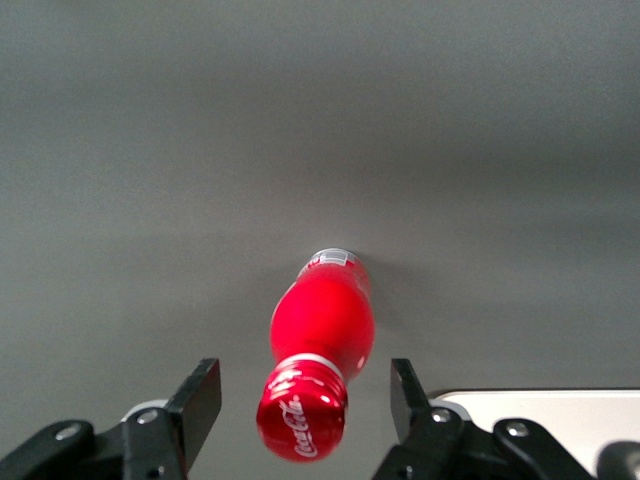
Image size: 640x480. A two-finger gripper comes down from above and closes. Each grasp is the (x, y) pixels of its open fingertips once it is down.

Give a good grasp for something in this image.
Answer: [[242, 350], [380, 364]]

